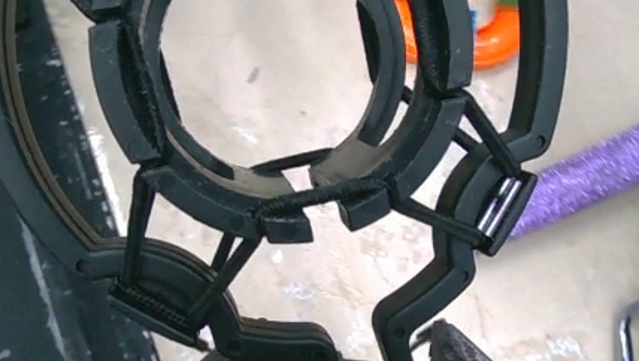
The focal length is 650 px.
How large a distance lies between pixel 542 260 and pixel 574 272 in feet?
0.08

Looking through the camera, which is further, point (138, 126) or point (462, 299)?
point (462, 299)

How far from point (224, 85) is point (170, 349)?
8.38 inches

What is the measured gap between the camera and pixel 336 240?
494mm

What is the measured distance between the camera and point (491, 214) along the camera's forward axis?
4.65 inches

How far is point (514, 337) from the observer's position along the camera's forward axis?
46.2cm

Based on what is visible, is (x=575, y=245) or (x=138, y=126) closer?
(x=138, y=126)

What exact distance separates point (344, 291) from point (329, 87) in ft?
0.54

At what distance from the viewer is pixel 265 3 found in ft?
1.83

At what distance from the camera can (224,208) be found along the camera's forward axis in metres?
0.12

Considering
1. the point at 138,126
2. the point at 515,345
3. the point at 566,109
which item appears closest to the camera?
the point at 138,126

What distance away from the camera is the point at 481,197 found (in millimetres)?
118

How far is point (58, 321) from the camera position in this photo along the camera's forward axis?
483mm

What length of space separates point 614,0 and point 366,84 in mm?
218

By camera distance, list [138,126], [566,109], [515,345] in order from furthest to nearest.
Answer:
[566,109] > [515,345] > [138,126]

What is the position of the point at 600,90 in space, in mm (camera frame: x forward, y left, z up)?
(517, -226, 72)

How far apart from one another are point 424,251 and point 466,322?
6.2cm

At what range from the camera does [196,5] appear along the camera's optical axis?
1.848 feet

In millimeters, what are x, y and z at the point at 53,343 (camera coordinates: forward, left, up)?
(478, 196, -121)

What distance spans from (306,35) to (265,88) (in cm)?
5.7

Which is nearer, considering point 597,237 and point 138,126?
point 138,126

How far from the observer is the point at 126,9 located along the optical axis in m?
0.10

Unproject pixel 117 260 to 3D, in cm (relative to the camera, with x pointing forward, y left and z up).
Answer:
(11.0, 3.4, -1.4)
